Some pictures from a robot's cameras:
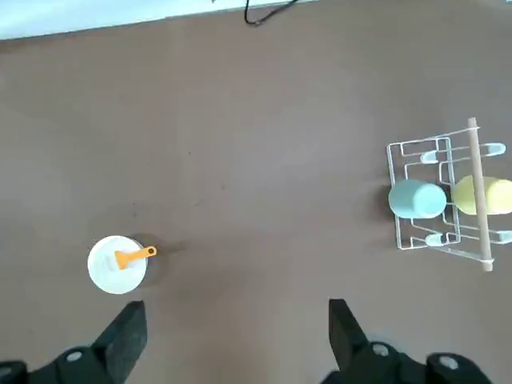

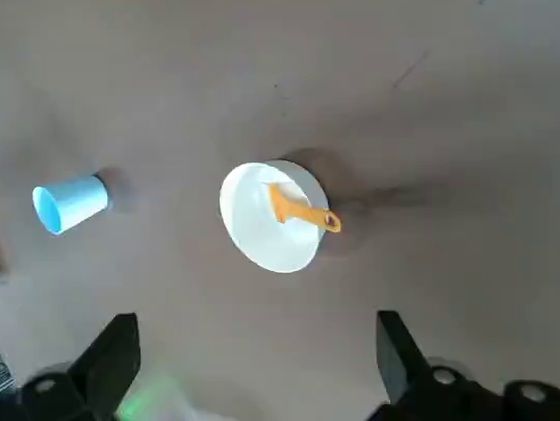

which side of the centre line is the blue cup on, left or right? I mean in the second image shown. left
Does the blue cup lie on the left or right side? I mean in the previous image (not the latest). right
